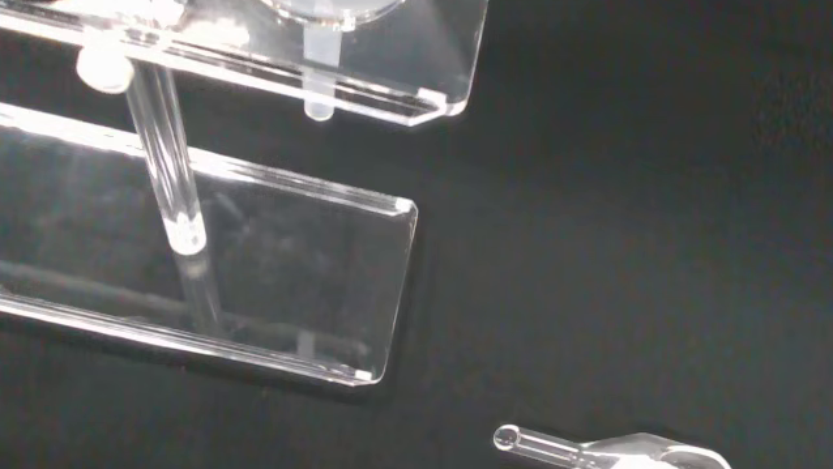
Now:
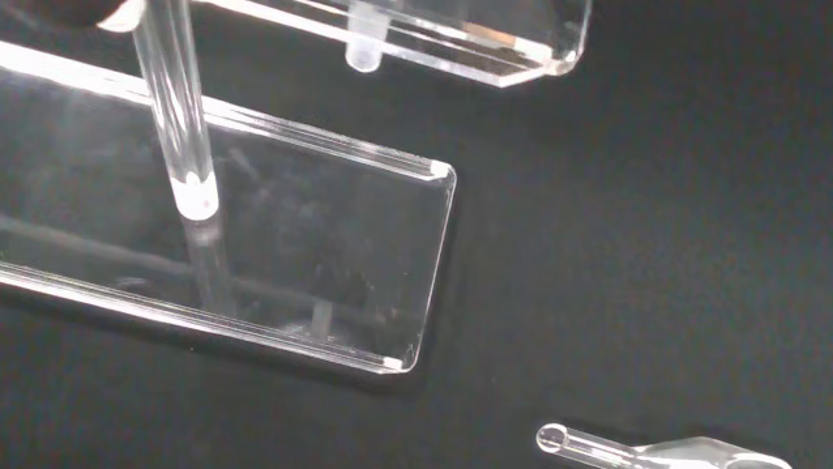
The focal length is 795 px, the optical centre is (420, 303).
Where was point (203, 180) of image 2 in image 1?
[191, 219]
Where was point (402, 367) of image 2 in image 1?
[372, 379]
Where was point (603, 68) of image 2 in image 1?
[549, 112]
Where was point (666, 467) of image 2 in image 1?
[611, 461]
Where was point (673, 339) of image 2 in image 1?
[616, 348]
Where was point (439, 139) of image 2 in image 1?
[402, 178]
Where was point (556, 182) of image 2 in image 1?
[508, 213]
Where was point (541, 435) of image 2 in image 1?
[497, 435]
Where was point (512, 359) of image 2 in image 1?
[471, 370]
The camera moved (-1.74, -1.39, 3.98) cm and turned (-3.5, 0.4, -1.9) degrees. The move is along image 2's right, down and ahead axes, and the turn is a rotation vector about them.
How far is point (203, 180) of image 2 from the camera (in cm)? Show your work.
Match in image 1: (191, 219)
Lens distortion: small
With the camera's turn undone = (191, 219) rotated by (3.5, -0.4, 1.9) degrees = (187, 162)
Disparity in y = 162 − 180 = -18 px
Pixels from centre = 162 − 303 = -141 px
Depth = (focal length × move down − pixels from centre × move ahead) ÷ disparity = (795 × (-1.39) − (-141) × 3.98) ÷ (-18) = (-1105.05 − (-561.18)) ÷ (-18) = -543.87 ÷ (-18) = 30.2 cm
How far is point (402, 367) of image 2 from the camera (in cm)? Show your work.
Match in image 1: (372, 379)
Lens distortion: small
With the camera's turn undone = (372, 379) rotated by (3.5, -0.4, 1.9) degrees = (365, 329)
Disparity in y = 329 − 367 = -38 px
Pixels from centre = 329 − 303 = 26 px
Depth = (focal length × move down − pixels from centre × move ahead) ÷ disparity = (795 × (-1.39) − 26 × 3.98) ÷ (-38) = (-1105.05 − 103.48) ÷ (-38) = -1208.53 ÷ (-38) = 31.8 cm
